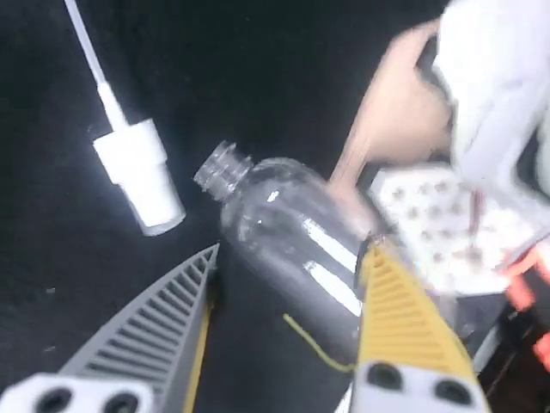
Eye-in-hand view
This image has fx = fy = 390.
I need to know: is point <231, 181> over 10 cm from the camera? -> yes
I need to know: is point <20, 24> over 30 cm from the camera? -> no
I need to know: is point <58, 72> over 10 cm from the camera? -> yes
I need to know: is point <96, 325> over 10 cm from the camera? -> yes
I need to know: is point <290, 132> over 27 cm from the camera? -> no
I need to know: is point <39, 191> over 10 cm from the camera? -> yes
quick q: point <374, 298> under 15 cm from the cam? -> yes
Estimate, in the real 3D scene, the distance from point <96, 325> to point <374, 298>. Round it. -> ~14 cm
